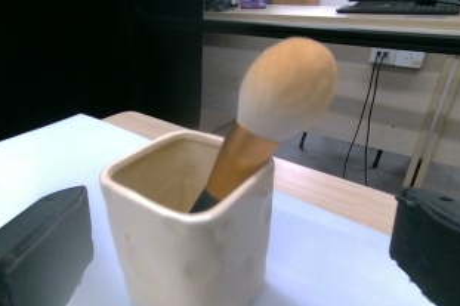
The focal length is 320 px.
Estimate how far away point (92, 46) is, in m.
1.119
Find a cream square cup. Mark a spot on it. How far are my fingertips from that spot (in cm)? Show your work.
Where the fingertips would meet: pixel (237, 195), depth ≈ 11.2 cm
Cream square cup: pixel (190, 255), depth ≈ 15.3 cm
Ahead = object depth − fingertip depth = 15.3 − 11.2 = 4.1 cm
Right of the fingertips ≈ -1.9 cm
Down from the fingertips ≈ 3.1 cm
Total distance = √(ahead² + right² + down²) = √(4.1² + (-1.9)² + 3.1²) = 5.5 cm
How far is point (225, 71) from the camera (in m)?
1.621
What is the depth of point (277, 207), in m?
0.325
